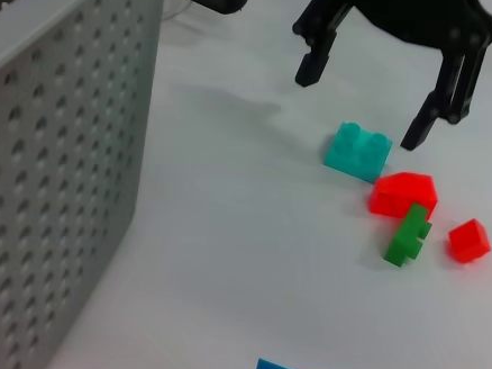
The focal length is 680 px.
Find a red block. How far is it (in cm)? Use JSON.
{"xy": [397, 191], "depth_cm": 34.1}
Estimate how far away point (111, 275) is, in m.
0.29
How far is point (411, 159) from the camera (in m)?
0.39
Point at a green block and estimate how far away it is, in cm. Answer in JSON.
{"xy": [407, 244], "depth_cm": 31.7}
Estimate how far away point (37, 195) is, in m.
0.18
